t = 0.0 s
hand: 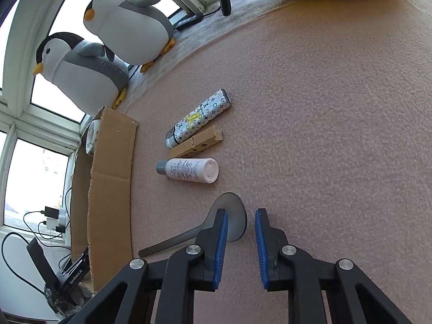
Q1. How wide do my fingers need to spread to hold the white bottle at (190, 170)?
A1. 1.9 centimetres

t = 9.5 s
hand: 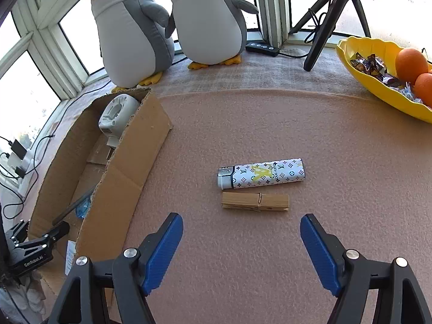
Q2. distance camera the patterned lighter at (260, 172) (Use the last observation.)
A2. 16.8 centimetres

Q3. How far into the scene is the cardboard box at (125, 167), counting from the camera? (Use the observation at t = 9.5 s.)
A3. 15.7 centimetres

